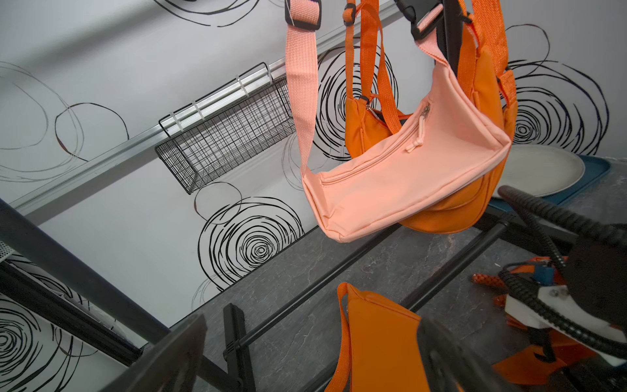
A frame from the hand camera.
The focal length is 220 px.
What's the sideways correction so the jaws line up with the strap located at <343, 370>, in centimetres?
4.6cm to the right
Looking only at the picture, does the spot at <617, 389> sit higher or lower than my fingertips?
lower
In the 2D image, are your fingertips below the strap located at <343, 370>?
no
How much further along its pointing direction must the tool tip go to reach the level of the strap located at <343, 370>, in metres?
0.116m
